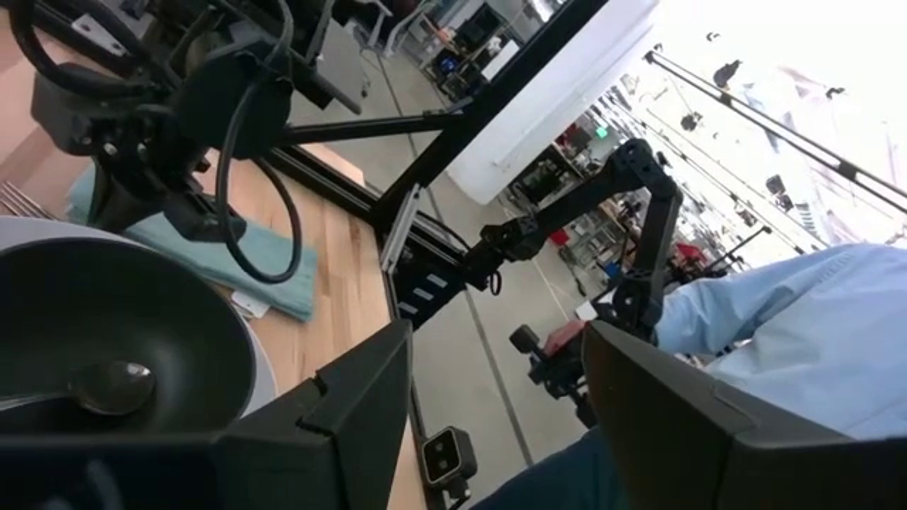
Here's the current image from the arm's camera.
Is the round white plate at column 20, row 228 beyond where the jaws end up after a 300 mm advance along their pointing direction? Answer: no
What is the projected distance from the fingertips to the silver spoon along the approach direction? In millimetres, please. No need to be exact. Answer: 163 mm
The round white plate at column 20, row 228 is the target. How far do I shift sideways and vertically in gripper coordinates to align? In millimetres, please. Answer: left 318 mm, then down 33 mm
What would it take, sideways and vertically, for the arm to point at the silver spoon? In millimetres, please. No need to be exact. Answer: left 246 mm, then down 129 mm
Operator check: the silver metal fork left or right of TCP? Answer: left
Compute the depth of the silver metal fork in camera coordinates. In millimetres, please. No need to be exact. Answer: 349 mm
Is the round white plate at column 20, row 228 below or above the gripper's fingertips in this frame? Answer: above
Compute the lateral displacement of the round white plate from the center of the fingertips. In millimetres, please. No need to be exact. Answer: left 318 mm
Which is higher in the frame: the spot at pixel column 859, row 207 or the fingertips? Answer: the spot at pixel column 859, row 207
